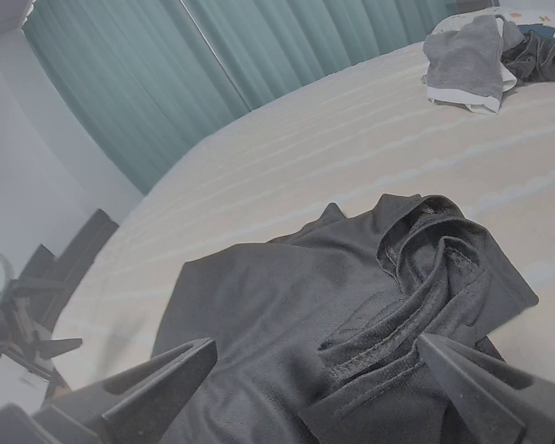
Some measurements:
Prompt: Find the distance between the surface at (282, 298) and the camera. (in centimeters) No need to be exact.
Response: 17 cm

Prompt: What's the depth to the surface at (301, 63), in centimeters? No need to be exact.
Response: 128 cm

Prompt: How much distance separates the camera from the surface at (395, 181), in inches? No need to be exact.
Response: 8 in

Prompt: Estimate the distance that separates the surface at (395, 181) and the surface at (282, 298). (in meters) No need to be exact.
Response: 0.17 m

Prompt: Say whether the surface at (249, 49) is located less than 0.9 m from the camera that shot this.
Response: No

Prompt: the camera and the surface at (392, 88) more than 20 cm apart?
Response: Yes

